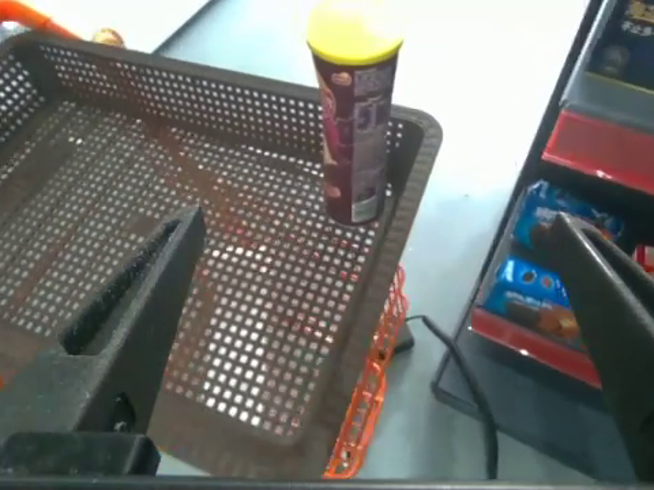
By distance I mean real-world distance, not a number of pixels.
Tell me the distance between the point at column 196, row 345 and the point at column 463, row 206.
121 cm

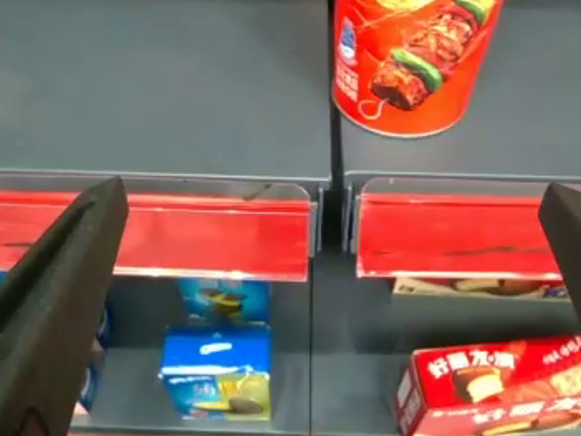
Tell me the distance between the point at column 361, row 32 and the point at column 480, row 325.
50 cm

